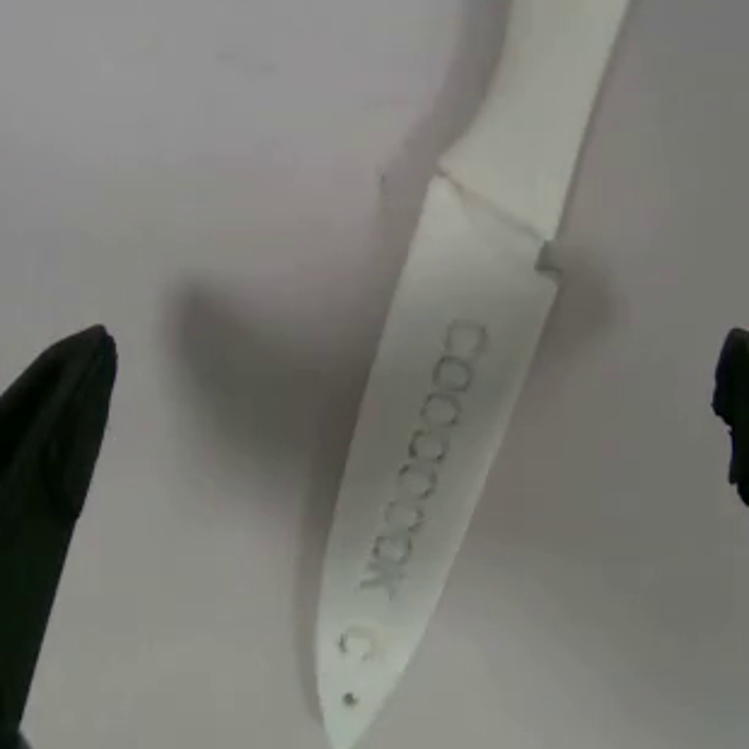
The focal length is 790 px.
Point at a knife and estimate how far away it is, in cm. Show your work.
Position in the image: (479, 279)
Endpoints: (389, 309), (532, 354)
Size in the image = √((532 - 389)² + (354 - 309)²) = 150 px
Actual size ≈ 2.9 cm
Distance = focal length · actual size / size in the image = 790 · 2.9 / 150 = 15.3 cm
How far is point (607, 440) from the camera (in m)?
0.167
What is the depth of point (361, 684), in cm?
16.8
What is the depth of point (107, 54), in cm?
14.6
